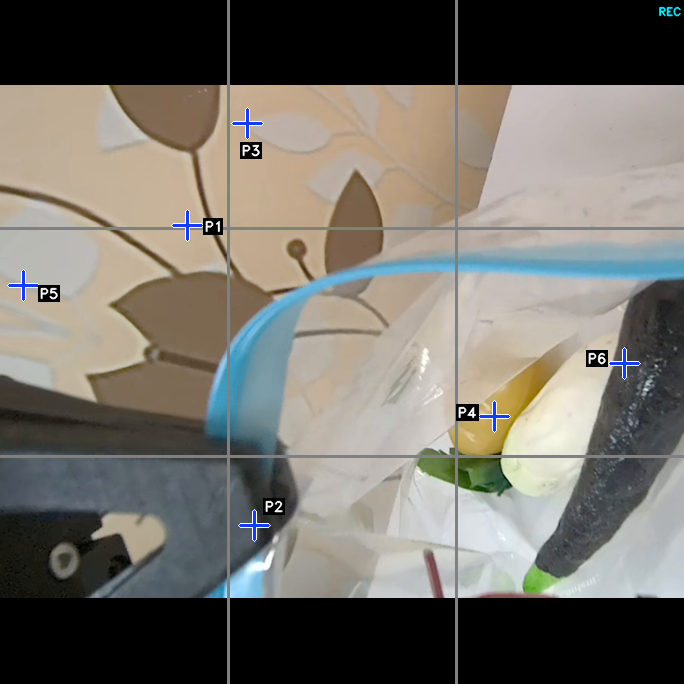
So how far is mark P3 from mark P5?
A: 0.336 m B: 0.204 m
B
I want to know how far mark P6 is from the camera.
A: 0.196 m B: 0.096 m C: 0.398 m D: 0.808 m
A
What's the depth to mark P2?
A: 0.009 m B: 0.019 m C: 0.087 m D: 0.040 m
C
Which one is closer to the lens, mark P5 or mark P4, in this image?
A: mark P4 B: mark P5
A
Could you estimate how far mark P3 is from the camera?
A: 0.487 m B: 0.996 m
A
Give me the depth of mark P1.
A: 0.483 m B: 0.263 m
A
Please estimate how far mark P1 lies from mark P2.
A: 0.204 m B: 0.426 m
B
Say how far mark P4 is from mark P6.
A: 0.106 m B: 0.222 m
A
